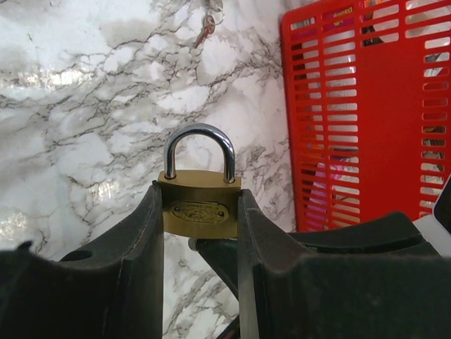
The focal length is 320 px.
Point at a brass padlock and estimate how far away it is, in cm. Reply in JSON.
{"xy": [198, 199], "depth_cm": 12.7}
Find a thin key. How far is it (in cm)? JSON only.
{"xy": [208, 29], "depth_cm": 34.7}
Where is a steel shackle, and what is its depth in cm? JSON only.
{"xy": [204, 129], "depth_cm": 12.9}
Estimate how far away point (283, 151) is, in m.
0.506
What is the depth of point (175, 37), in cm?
31.1
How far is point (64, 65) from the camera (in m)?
0.228
